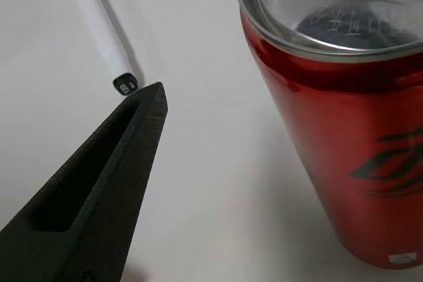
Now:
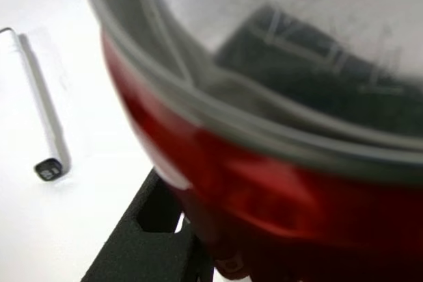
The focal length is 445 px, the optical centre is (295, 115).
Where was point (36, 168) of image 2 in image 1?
[114, 82]
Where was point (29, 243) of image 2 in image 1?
hidden
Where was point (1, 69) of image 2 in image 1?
out of view
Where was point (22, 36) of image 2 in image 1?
out of view
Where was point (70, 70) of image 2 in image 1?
out of view
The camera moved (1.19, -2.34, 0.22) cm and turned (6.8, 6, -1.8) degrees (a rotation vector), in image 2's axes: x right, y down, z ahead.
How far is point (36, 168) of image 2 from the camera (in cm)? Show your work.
Match in image 1: (114, 82)
Lens distortion: small
Corrected for the turn = (114, 82) rotated by (-6.8, -6, 1.8) degrees = (58, 128)
Disparity in y = 128 - 168 = -40 px
Pixels from centre = 128 - 115 = 13 px
Depth = (focal length × move down - pixels from centre × move ahead) / disparity = (445 × (-2.34) - 13 × 0.22) / (-40) = (-1041.3 - 2.86) / (-40) = -1044.16 / (-40) = 26.1 cm
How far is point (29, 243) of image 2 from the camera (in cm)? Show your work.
Match in image 1: hidden, so can't triangulate
Estimated depth ≈ 24.0 cm
